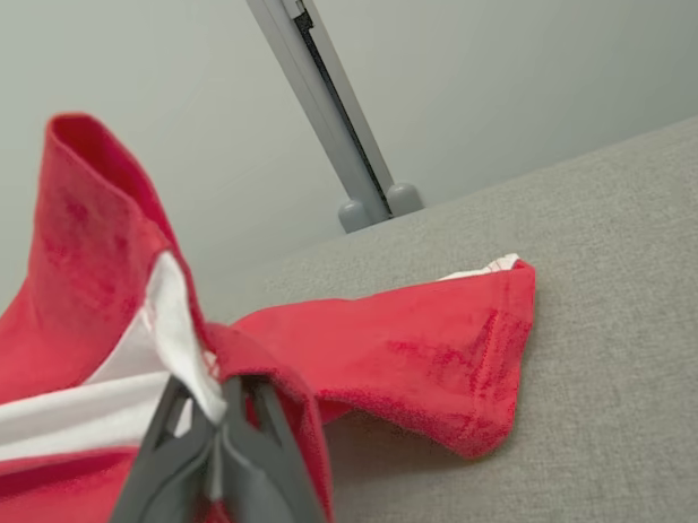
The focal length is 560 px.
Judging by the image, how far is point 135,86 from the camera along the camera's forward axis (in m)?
0.735

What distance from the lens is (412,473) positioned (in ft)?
0.798

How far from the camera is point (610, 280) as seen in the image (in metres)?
0.299

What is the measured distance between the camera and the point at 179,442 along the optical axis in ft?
0.255

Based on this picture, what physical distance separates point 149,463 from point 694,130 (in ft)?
1.371

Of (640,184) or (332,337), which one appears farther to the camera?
(640,184)

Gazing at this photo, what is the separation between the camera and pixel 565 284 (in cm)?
31.0

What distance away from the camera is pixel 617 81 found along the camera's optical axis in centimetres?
70.7

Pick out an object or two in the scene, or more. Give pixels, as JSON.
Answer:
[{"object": "garment", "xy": [84, 311]}]

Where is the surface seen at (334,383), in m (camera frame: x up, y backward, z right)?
(-0.052, -0.239, -0.006)

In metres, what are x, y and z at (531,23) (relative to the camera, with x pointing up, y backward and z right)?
(0.252, -0.676, 0.186)

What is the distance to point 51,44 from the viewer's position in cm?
70.6

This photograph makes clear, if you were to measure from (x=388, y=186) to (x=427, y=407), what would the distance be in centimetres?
58.8

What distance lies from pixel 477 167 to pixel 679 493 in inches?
23.92

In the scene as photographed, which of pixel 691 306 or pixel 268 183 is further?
pixel 268 183

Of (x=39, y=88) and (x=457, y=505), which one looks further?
(x=39, y=88)

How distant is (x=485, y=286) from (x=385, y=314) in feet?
0.162

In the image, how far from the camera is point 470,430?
23.5 centimetres
